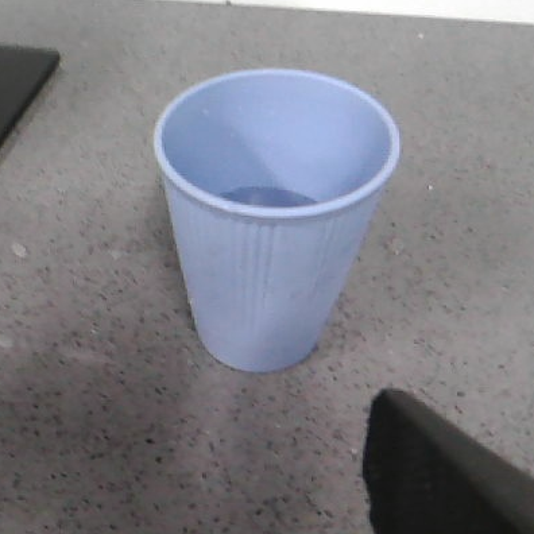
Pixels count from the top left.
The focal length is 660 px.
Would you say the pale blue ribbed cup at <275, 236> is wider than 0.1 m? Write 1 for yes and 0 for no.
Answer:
0
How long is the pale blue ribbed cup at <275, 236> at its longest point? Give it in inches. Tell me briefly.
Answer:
The real-world length of the pale blue ribbed cup at <275, 236> comes to approximately 4.4 in.
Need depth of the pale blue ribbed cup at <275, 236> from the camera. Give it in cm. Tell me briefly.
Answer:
In camera coordinates, the pale blue ribbed cup at <275, 236> has a depth of 20.8 cm.
